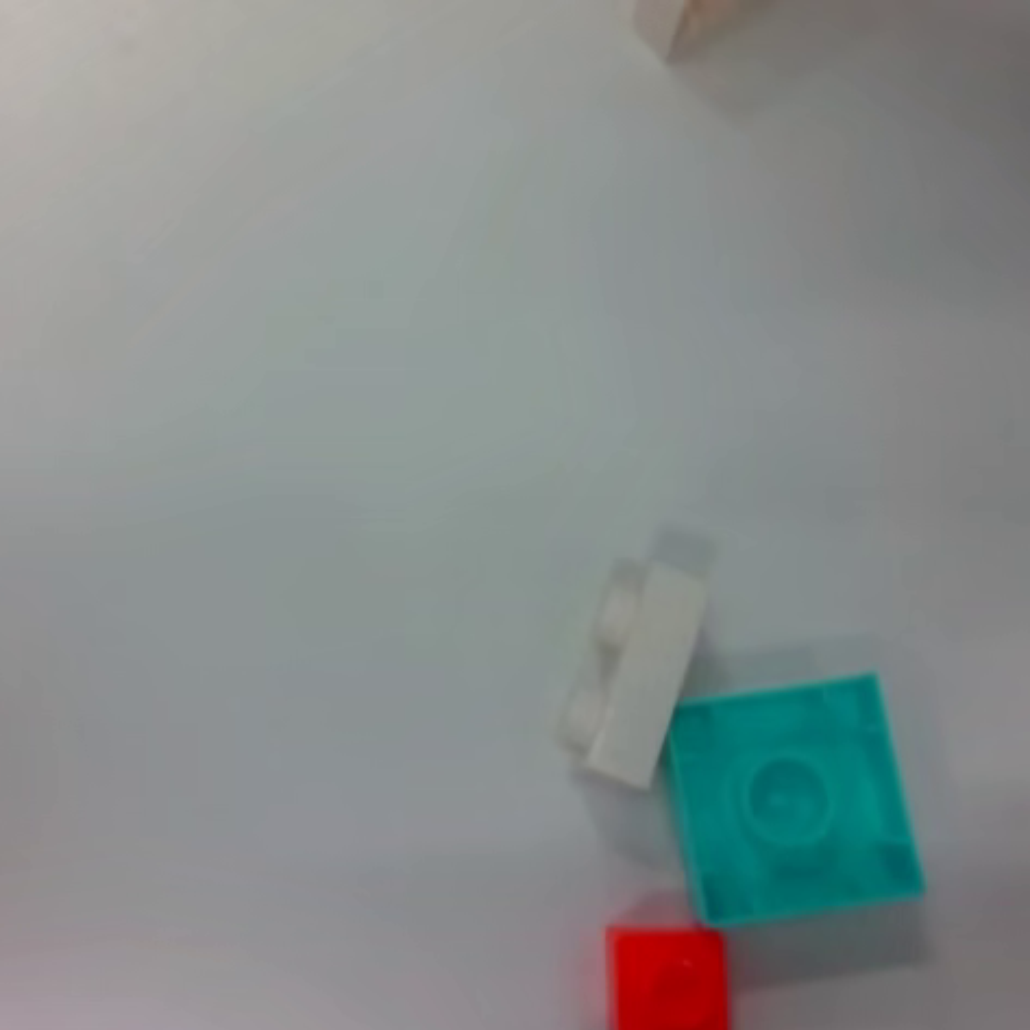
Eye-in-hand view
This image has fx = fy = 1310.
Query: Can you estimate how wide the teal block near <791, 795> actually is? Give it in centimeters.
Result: 3.3 cm, roughly.
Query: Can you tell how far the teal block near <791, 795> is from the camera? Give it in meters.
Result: 0.191 m.
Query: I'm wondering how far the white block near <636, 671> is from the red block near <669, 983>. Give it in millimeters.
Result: My estimate is 44 mm.
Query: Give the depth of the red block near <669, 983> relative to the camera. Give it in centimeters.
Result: It's 18.7 cm away.
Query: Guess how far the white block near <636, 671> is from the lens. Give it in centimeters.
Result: Its depth is about 19.1 cm.
